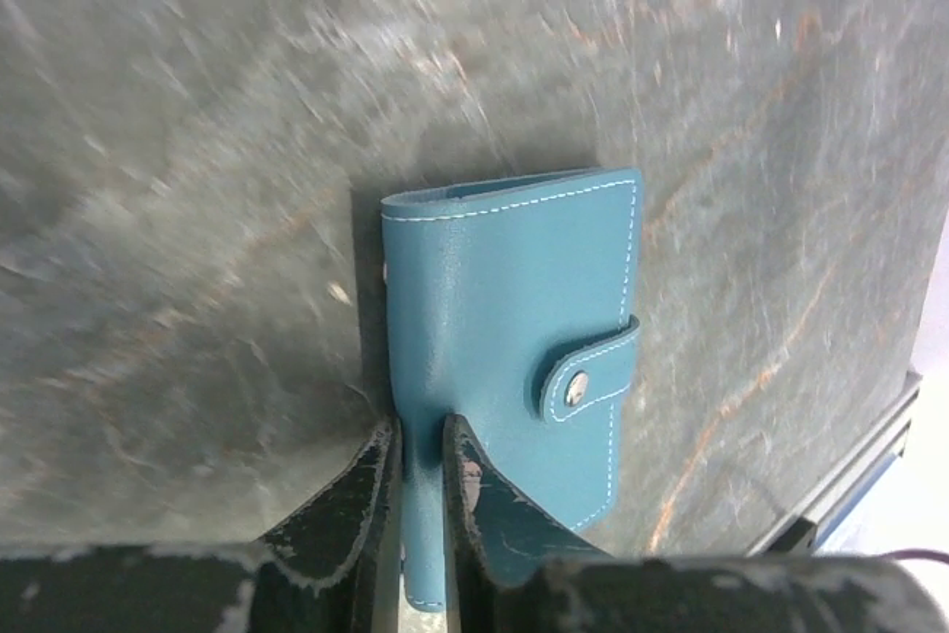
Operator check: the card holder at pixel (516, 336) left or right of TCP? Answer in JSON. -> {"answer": "right"}
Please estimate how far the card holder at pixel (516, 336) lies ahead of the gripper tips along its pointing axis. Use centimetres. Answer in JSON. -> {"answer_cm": 1.5}
